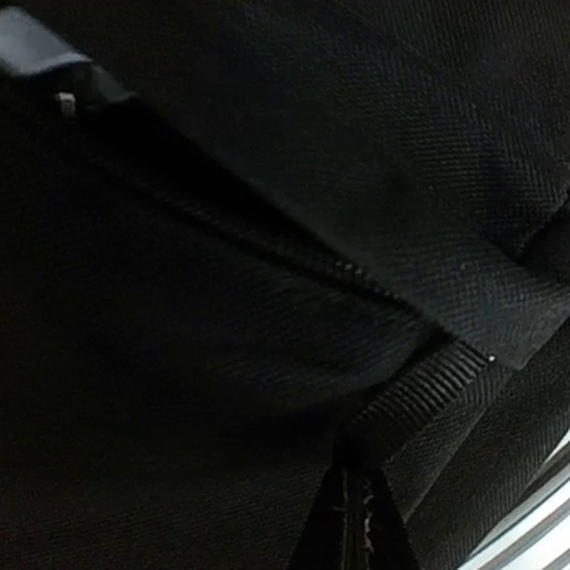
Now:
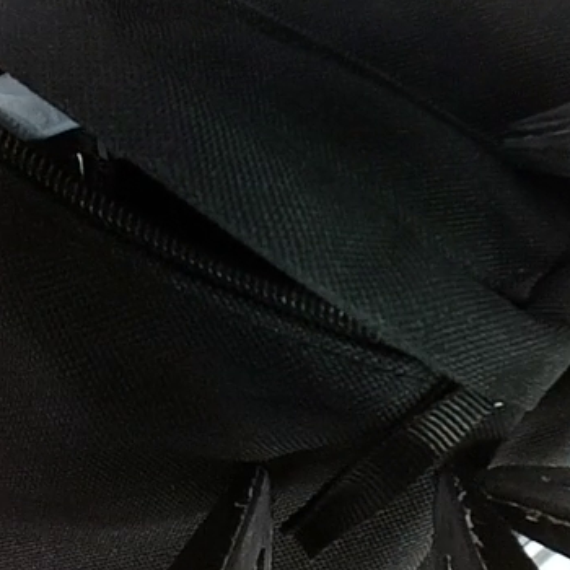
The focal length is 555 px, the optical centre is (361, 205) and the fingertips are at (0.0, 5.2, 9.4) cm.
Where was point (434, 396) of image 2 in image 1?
[424, 346]
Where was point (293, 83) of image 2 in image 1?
[289, 27]
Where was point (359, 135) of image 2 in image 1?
[354, 81]
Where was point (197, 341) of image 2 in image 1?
[179, 286]
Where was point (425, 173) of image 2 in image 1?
[419, 122]
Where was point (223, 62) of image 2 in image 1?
[219, 5]
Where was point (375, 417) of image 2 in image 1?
[364, 368]
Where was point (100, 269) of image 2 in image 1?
[81, 207]
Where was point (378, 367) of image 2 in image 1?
[366, 313]
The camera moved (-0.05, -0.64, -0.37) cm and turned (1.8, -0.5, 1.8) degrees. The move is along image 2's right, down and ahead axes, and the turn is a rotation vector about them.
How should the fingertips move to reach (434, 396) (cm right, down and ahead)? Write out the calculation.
In image 1: (424, 346)
Lens distortion: too large to triangulate
Depth by eye ~ 9.8 cm
Right of the camera = (x - centre x) * depth / focal length = (434 - 361) * 9.8 / 555 = 1.3 cm
Down from the camera = (y - centre y) * depth / focal length = (396 - 205) * 9.8 / 555 = 3.4 cm
Offset = (right, down, depth) - fingertips = (1.3, 3.4, 9.8) - (0.0, 5.2, 9.4) = (1.3, -1.8, 0.4) cm
Between the fingers? maybe
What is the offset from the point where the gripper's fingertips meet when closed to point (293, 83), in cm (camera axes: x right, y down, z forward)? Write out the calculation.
In image 1: (289, 27)
Lens distortion: too large to triangulate
Depth by eye ~ 10.8 cm
Right of the camera = (x - centre x) * depth / focal length = (293 - 361) * 10.8 / 555 = -1.3 cm
Down from the camera = (y - centre y) * depth / focal length = (83 - 205) * 10.8 / 555 = -2.4 cm
Offset = (right, down, depth) - fingertips = (-1.3, -2.4, 10.8) - (0.0, 5.2, 9.4) = (-1.3, -7.6, 1.4) cm
Between the fingers? no
